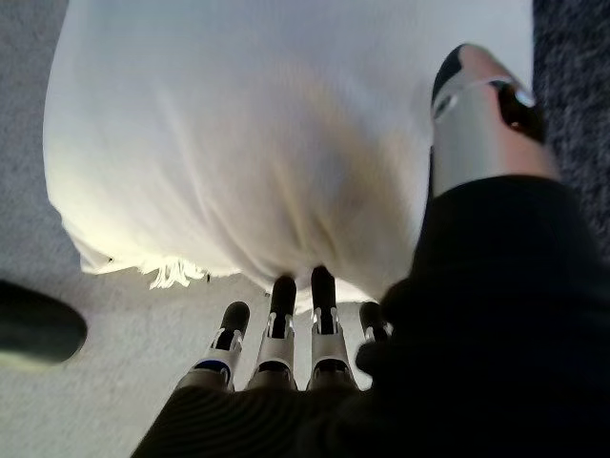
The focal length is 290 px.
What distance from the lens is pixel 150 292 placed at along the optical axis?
336mm

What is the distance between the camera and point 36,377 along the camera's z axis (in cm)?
29.5

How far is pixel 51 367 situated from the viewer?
299mm
